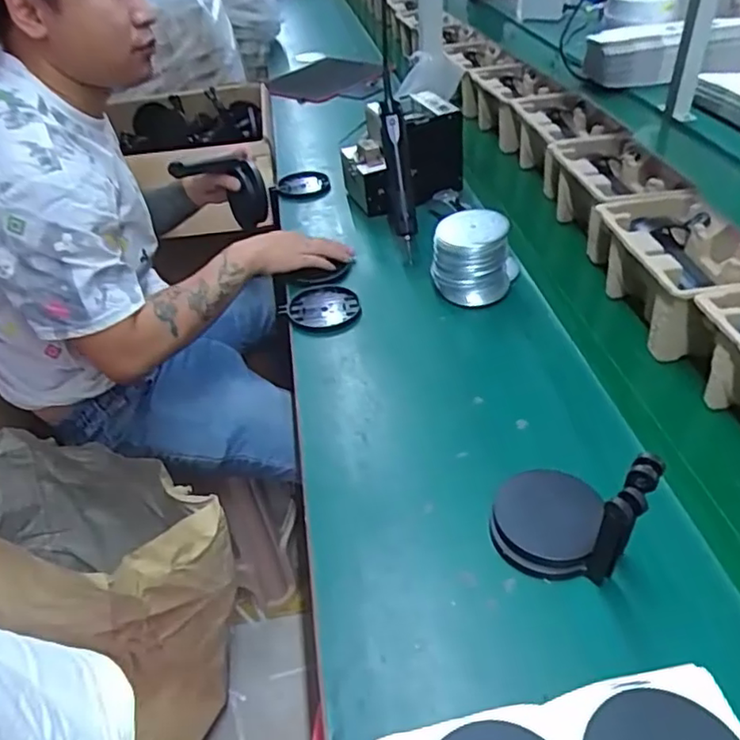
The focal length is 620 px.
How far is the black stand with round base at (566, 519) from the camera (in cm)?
52.4
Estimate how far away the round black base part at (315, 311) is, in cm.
85.0
